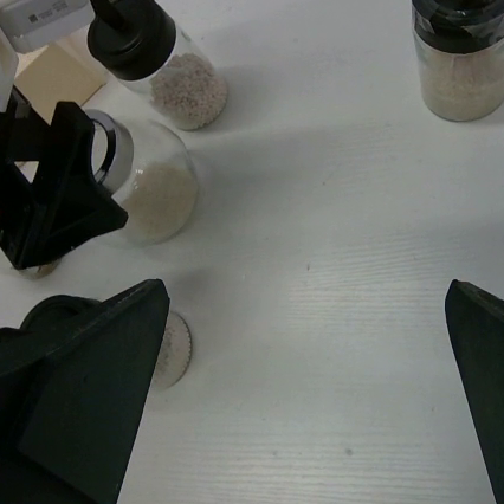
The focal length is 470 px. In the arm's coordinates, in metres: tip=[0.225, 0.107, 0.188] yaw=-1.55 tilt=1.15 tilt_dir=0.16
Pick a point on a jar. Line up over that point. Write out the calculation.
Jar: at (156, 194)
Going straight down, the gripper lands at: (390, 325)
Error right in the picture ≈ -0.161 m
Error up in the picture ≈ 0.095 m
Picture right, in the arm's axes = (cos(yaw), sin(yaw)) = (cos(-1.55), sin(-1.55)) = (0.021, -1.000)
Picture up, in the arm's axes = (-sin(yaw), cos(yaw)) = (1.000, 0.021)
Move = error right * picture right + error up * picture up = -0.161 * (0.021, -1.000) + 0.095 * (1.000, 0.021) = (0.092, 0.163) m
New position = tip + move = (0.225, 0.107) + (0.092, 0.163) = (0.317, 0.270) m
Length of the move = sqrt(0.092^2 + 0.163^2) = 0.187 m
Lined up before the move (within 0.02 m)? 0.187 >= 0.02, so no
